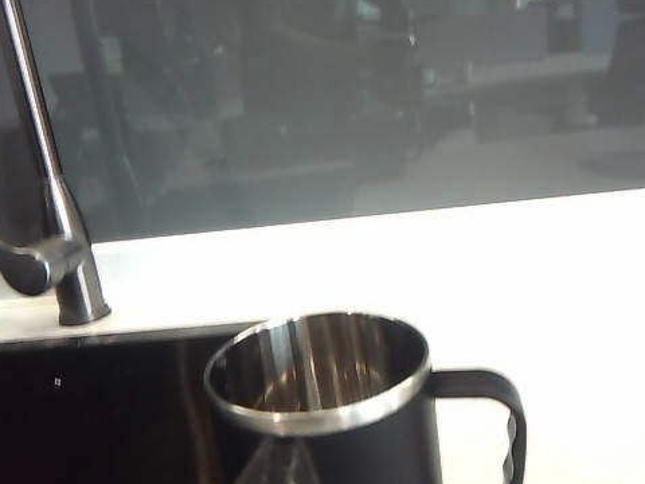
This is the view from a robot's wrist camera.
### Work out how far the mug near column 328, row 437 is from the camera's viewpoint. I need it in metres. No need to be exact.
About 0.19 m.

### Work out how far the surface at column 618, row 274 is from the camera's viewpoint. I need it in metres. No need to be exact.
About 0.55 m.

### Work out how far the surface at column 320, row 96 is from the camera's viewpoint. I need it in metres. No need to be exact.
About 0.60 m.

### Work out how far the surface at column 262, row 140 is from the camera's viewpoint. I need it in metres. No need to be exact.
About 0.62 m.

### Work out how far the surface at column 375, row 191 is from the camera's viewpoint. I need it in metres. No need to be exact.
About 0.63 m.

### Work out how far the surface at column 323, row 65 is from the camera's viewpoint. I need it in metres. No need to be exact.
About 0.59 m.

